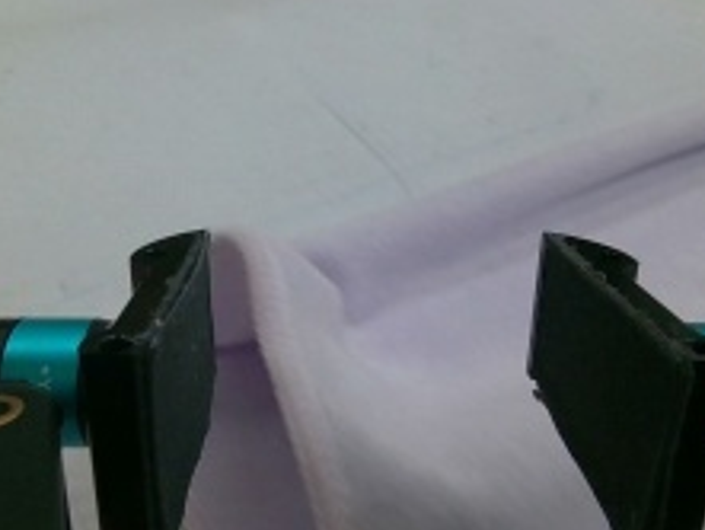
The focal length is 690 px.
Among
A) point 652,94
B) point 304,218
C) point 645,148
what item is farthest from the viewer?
point 652,94

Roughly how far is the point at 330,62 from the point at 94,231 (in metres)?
0.139

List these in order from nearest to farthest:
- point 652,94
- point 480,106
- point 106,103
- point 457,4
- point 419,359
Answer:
point 419,359
point 106,103
point 480,106
point 652,94
point 457,4

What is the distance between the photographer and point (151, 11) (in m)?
0.301

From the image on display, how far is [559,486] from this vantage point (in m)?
0.167

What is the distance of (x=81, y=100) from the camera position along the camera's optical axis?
0.815 ft

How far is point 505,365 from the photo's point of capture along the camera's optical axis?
0.650ft

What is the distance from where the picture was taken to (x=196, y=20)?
0.302 meters

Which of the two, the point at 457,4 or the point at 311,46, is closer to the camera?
the point at 311,46

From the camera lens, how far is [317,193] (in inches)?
9.37

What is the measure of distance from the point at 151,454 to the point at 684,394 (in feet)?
0.180

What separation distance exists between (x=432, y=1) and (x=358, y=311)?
0.719 feet

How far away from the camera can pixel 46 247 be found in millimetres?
198

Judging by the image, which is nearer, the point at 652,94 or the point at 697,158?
the point at 697,158

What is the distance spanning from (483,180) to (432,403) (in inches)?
3.64

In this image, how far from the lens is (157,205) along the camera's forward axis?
219mm

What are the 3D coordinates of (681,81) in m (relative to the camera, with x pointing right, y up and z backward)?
(0.159, 0.090, -0.346)

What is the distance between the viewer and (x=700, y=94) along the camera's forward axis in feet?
1.116

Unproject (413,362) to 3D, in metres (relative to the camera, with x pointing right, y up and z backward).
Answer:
(0.016, -0.027, -0.194)

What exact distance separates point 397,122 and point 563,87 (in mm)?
92

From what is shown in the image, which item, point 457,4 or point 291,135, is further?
point 457,4

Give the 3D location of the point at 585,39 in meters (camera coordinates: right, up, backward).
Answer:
(0.118, 0.115, -0.358)

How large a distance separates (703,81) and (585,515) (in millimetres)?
263
